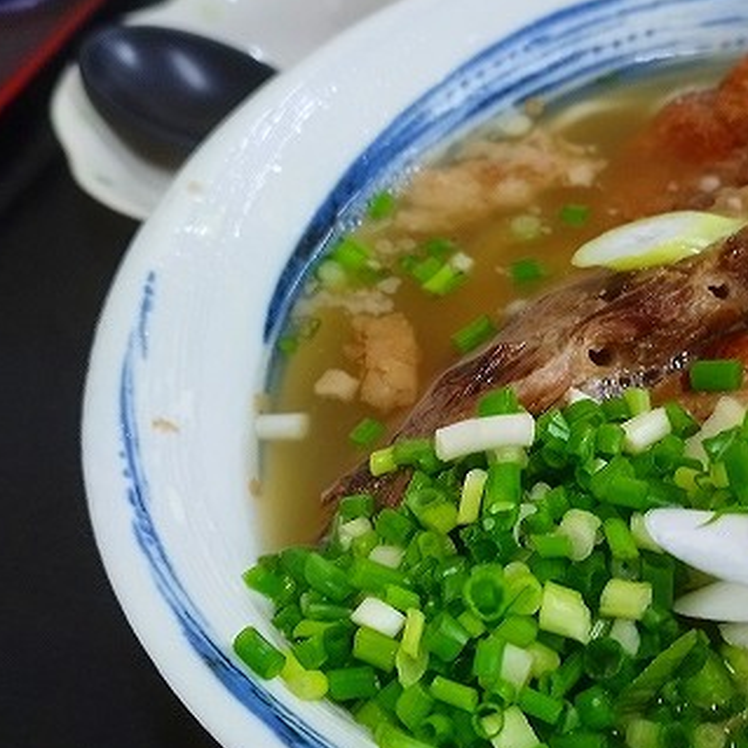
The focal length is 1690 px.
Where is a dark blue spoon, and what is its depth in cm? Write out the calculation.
Pixel: (165, 85)
Endpoints: (80, 76), (256, 90)
Apparent size = √((256 - 80)² + (90 - 76)²) = 177 px
Actual size ≈ 3.7 cm
Depth = focal length × actual size / apparent size = 1690 × 3.7 / 177 = 35.3 cm
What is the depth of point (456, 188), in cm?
33.9
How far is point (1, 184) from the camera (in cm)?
36.1
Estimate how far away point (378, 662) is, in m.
0.237
